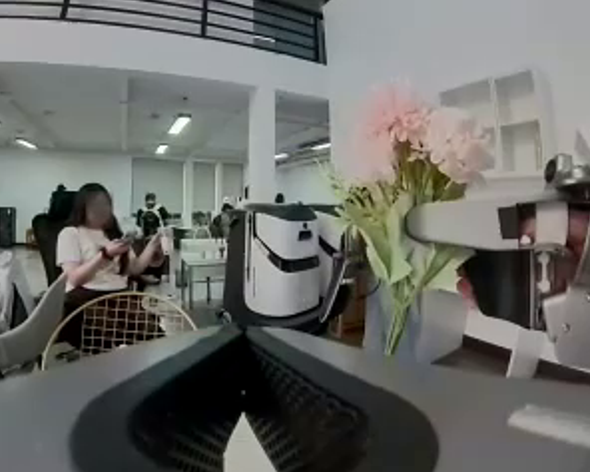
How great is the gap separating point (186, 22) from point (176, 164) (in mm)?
3589

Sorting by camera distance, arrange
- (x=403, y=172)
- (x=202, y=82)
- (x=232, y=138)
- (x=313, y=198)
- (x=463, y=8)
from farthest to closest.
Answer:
1. (x=313, y=198)
2. (x=232, y=138)
3. (x=202, y=82)
4. (x=463, y=8)
5. (x=403, y=172)

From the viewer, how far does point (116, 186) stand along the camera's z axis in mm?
5493

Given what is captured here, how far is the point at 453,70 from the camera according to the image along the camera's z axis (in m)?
2.10

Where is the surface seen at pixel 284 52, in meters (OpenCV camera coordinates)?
(-0.069, -2.194, 3.213)

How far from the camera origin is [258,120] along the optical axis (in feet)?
9.94

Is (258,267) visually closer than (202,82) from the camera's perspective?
Yes

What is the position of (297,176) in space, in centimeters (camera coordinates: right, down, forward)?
(8.6, -134.4, 675.1)

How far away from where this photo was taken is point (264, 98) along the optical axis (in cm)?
302.3

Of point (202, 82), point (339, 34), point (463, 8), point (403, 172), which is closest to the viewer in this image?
point (403, 172)

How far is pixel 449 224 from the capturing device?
0.19 meters

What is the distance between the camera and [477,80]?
71.38 inches

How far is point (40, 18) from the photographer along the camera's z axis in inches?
69.41

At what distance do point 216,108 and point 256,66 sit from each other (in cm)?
145.3

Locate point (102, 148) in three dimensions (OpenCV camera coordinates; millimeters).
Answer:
(-3905, -1716, 5156)

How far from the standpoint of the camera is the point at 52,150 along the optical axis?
15.228ft

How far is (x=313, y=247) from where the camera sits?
2465 mm

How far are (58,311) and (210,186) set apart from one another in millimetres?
5198

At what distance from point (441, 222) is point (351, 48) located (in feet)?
11.58

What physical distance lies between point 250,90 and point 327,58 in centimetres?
113.9

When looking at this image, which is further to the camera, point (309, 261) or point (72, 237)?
point (309, 261)

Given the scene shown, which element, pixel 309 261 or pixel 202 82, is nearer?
pixel 309 261

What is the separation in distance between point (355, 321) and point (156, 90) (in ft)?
11.44
